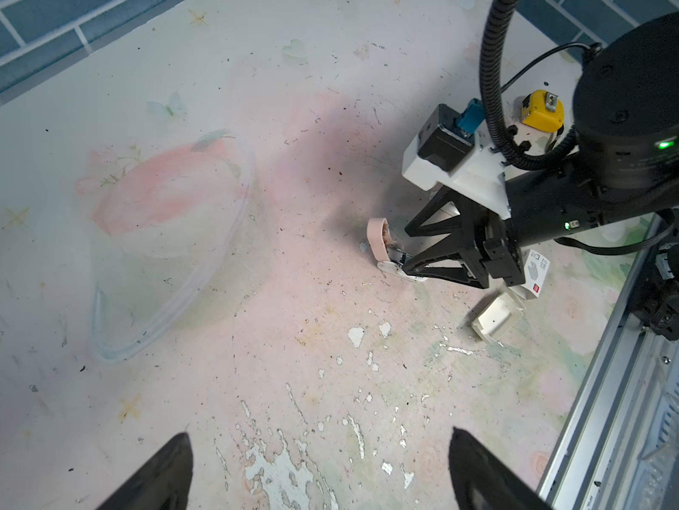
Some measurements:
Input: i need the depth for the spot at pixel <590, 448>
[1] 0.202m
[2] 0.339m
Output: [2] 0.339m
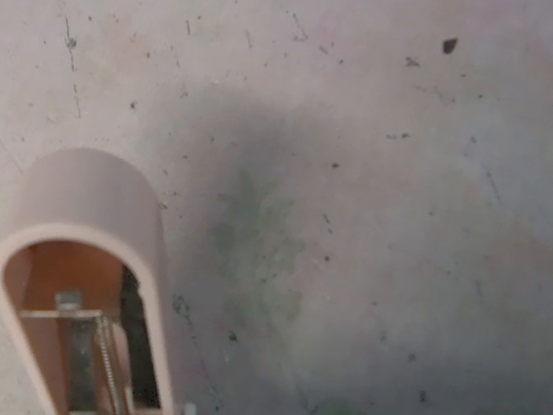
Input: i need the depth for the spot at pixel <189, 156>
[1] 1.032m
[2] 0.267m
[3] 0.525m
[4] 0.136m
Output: [4] 0.136m
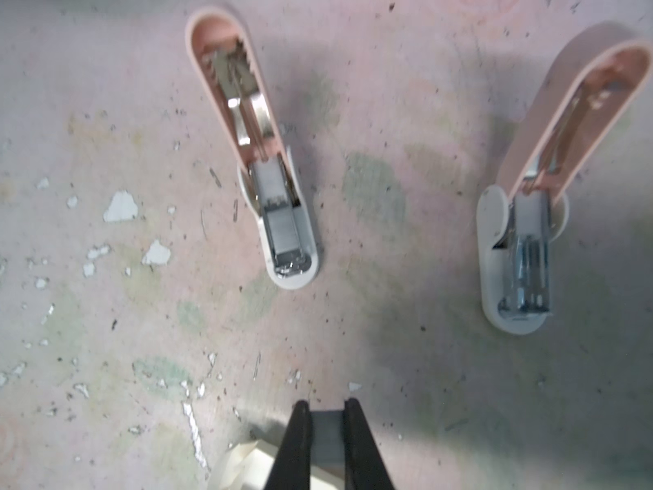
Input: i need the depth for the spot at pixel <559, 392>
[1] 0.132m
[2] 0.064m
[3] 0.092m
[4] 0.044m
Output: [1] 0.132m
